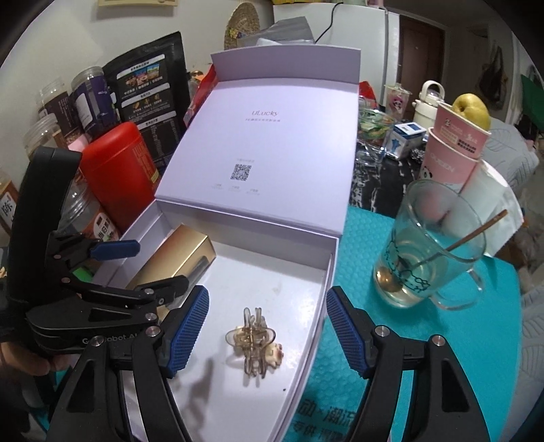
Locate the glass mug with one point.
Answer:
(439,245)

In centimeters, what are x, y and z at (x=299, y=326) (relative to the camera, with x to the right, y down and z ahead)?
(2.9, 8.8, 17.8)

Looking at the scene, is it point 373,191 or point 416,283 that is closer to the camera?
point 416,283

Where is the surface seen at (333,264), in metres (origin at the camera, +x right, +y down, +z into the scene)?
(0.053, 0.026, 0.161)

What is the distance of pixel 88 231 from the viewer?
192mm

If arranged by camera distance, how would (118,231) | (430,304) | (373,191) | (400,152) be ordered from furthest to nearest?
1. (400,152)
2. (373,191)
3. (118,231)
4. (430,304)

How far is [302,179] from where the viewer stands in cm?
19.4

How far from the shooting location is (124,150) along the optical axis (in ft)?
0.645

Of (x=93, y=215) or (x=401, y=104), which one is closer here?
(x=93, y=215)

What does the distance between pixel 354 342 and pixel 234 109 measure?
28.1cm

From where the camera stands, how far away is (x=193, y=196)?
0.217m

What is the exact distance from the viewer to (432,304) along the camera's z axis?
17.2cm

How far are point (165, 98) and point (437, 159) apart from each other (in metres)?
0.388

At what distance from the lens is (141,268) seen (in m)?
0.186

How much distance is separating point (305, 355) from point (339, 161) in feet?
0.587

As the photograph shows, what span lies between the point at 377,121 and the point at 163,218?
1.475 feet

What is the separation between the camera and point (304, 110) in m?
0.217

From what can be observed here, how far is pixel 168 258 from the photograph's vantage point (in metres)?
0.193
